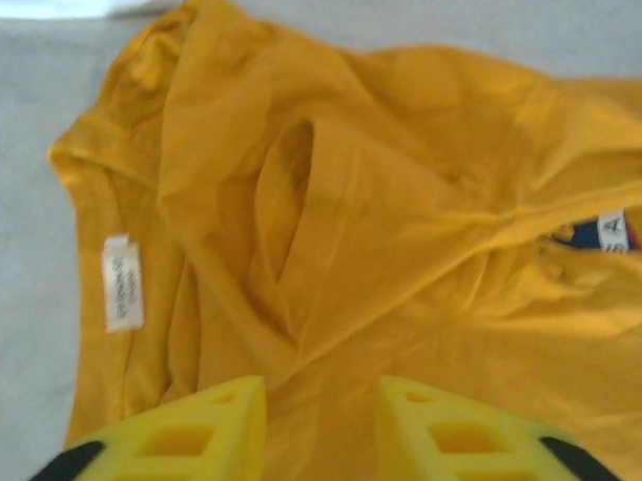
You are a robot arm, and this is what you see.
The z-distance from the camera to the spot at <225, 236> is 8 inches.
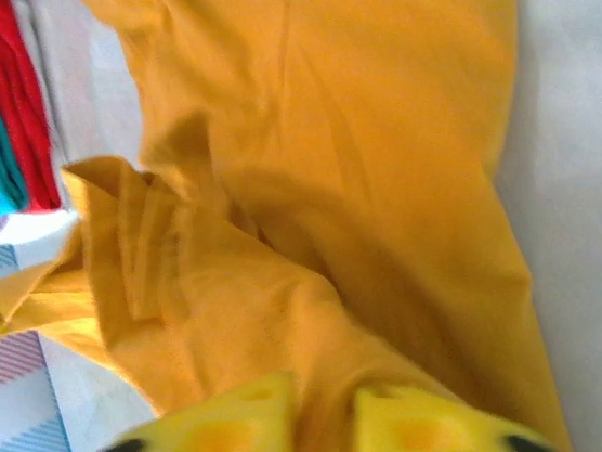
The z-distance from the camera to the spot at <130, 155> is 13 inches.
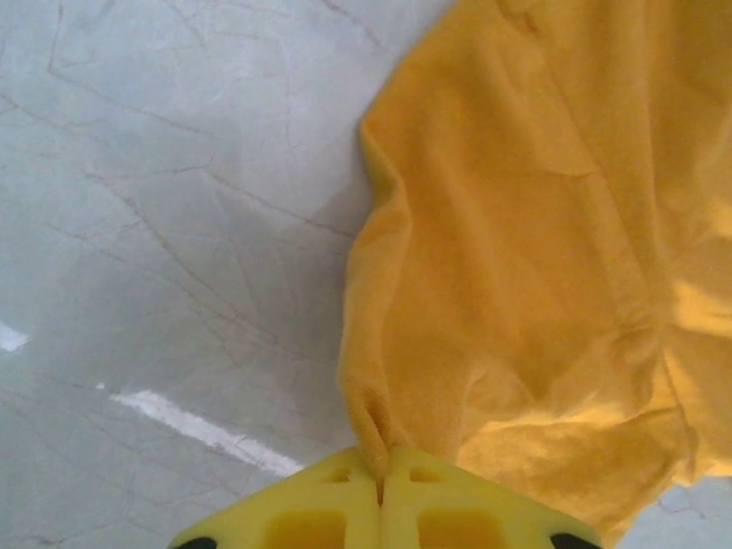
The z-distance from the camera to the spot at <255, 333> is 6 inches.
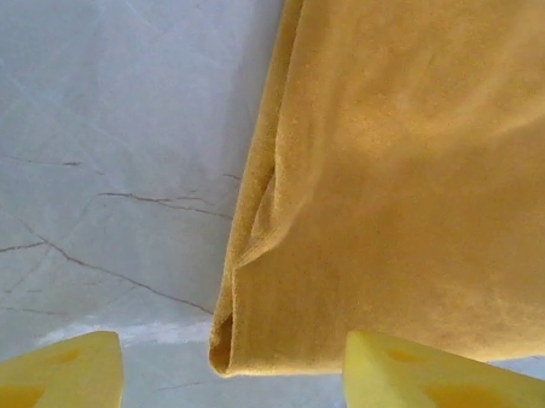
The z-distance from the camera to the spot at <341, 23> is 4 inches.
